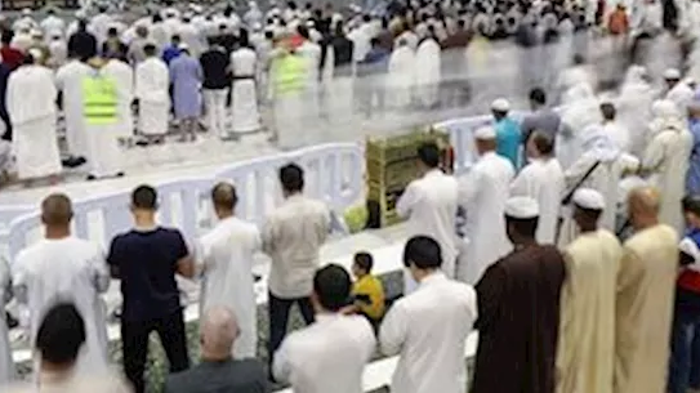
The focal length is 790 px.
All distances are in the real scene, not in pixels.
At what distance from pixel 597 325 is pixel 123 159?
6.36 m

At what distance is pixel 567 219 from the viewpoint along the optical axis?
582cm

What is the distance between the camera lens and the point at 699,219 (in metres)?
3.78

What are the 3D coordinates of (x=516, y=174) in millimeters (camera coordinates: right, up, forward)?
(1256, 169, 5844)

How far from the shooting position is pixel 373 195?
6433 millimetres

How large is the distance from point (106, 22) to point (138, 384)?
900 cm

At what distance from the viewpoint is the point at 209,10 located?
15499mm

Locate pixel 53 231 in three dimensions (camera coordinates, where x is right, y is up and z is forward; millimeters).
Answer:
(-1314, -151, 3568)

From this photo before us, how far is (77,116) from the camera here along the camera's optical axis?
26.4 ft

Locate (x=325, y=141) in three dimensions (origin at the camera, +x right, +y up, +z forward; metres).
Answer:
(-0.26, 0.62, 8.65)

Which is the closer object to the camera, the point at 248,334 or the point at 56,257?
the point at 56,257

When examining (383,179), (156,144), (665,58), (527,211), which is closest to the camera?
(527,211)

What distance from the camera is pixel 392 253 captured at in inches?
239

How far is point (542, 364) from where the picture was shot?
3.28 metres

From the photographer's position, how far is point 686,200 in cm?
371

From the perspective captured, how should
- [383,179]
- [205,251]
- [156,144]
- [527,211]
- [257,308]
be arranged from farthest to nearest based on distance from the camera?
[156,144] > [383,179] > [257,308] > [205,251] > [527,211]

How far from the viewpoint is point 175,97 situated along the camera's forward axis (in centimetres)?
925

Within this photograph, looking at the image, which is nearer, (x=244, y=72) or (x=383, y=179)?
(x=383, y=179)

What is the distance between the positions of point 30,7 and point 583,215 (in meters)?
16.0

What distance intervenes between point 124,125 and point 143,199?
16.8 ft

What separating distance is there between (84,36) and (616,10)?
34.0 ft

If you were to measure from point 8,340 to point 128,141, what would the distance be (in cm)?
571

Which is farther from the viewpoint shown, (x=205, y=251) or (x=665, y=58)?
(x=665, y=58)
